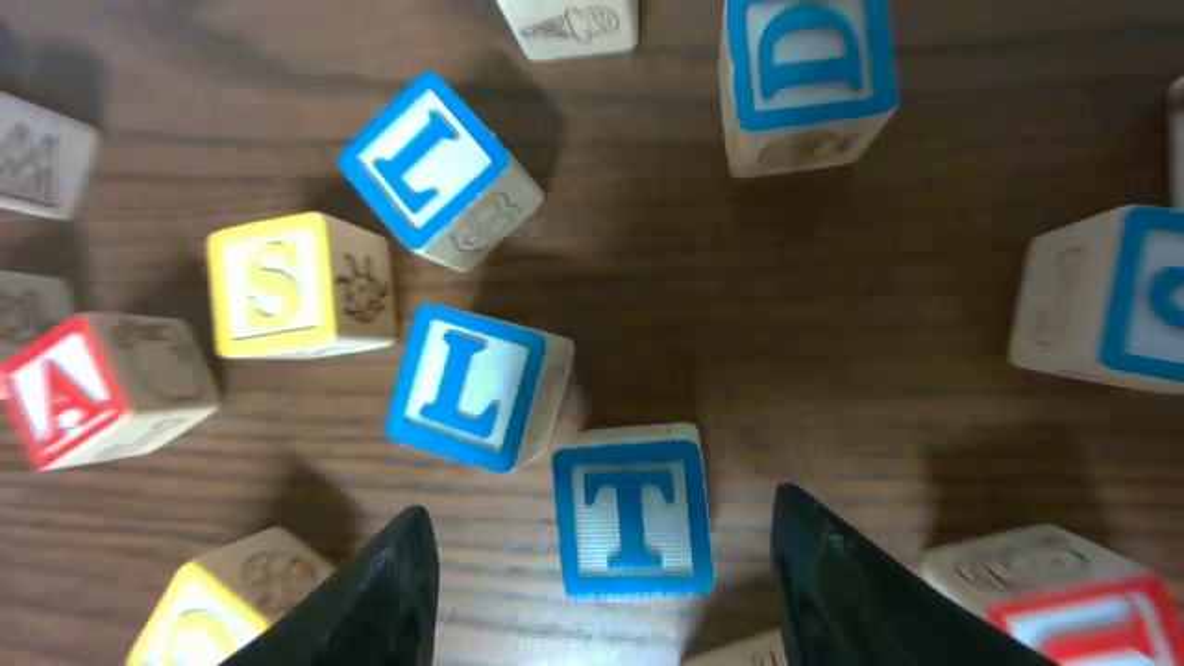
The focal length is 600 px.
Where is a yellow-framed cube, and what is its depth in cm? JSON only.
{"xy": [302, 285], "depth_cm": 13.3}
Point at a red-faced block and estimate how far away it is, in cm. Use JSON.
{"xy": [108, 382], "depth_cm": 14.0}
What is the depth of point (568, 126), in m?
0.156
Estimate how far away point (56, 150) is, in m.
0.170
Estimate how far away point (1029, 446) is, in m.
0.133
